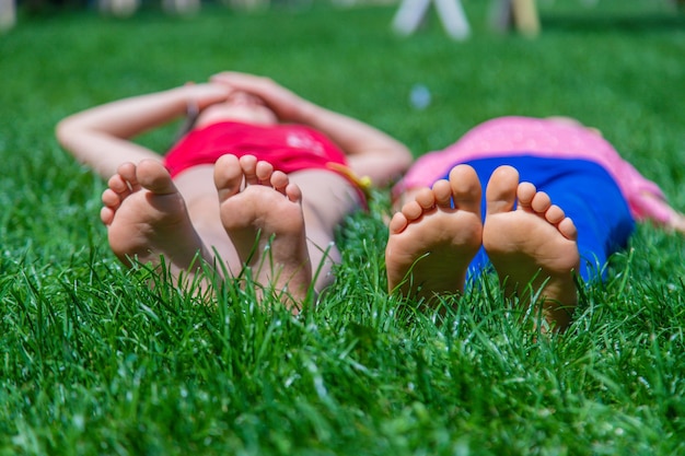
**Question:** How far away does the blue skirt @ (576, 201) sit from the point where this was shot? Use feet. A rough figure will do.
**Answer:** 5

